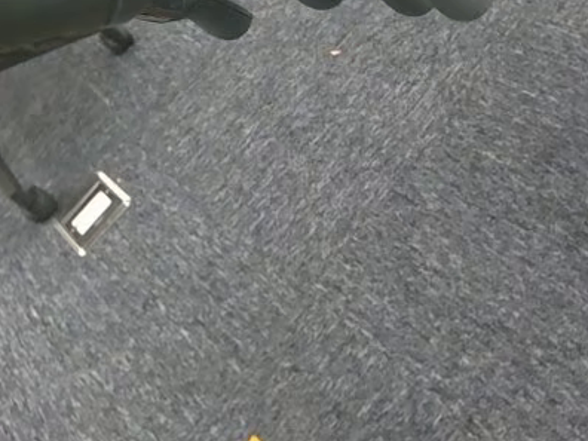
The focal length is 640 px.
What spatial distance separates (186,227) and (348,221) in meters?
0.21

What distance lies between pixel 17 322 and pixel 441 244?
55.6cm

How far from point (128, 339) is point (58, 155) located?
30.1 centimetres

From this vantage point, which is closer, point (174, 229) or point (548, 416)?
point (548, 416)

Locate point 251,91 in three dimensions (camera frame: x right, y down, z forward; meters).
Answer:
(-0.053, -0.165, 0.809)

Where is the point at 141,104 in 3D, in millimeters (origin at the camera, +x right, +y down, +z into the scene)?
(-206, -159, 879)

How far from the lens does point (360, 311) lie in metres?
0.67

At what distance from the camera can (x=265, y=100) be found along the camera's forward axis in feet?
2.62

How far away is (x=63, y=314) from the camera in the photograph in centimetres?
82.8

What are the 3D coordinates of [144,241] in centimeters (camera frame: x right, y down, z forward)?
(-18.3, 2.4, 80.8)

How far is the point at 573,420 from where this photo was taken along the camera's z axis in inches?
21.86

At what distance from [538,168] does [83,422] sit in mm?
582

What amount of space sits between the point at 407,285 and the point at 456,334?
0.229 ft

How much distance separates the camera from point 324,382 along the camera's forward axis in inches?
26.08

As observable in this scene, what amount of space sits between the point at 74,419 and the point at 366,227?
40.9 centimetres

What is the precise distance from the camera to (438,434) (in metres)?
0.60

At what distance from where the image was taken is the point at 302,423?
0.66 metres

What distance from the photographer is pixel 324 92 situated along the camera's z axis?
764mm

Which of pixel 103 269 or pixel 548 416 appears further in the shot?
pixel 103 269

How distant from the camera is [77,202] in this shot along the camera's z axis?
87.2 centimetres
